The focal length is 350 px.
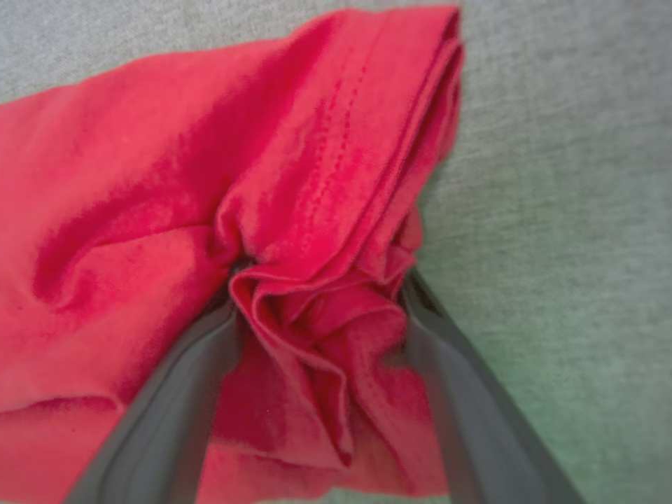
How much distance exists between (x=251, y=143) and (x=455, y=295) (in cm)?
6.5

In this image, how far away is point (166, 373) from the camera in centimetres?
6.8

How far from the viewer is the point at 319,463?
0.093 meters

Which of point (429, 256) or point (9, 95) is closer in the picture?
point (429, 256)

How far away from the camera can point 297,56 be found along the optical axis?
8.1 cm

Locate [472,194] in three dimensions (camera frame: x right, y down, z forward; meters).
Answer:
(0.033, -0.014, 0.085)

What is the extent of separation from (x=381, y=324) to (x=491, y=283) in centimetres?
2.9

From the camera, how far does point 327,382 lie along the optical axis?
92 mm

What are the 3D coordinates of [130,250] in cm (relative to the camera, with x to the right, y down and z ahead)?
(-5.8, -0.1, 9.3)

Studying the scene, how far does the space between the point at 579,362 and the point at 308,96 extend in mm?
91

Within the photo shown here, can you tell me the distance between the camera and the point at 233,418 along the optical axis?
9.3 centimetres

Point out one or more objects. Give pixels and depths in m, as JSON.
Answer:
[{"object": "garment", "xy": [78, 245], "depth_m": 0.097}]

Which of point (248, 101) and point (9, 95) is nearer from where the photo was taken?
point (248, 101)

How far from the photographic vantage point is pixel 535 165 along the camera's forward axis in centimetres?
8.2

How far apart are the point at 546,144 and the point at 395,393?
0.071m

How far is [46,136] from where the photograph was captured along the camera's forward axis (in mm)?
95

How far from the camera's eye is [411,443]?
0.299 feet
